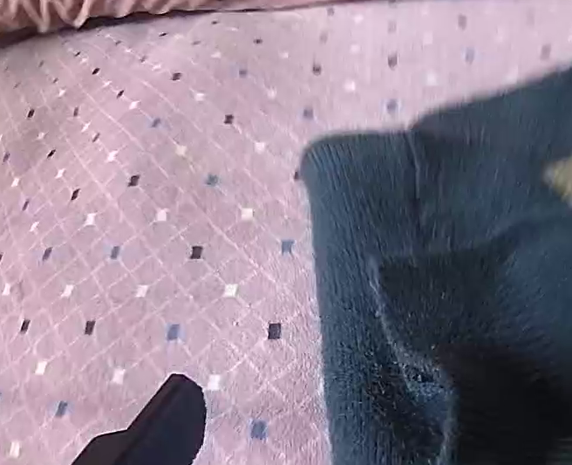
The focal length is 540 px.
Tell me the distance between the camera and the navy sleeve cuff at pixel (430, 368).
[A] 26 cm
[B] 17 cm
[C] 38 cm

[B]

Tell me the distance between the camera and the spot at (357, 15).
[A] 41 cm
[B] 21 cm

[A]

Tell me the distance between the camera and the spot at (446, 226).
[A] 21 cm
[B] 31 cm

[A]

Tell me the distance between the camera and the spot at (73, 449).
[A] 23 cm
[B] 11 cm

[A]

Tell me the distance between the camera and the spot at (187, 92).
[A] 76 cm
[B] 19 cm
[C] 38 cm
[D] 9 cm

[C]

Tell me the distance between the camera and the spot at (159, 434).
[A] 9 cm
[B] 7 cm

[A]

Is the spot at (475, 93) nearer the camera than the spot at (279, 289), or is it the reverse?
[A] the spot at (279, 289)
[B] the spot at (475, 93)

[A]

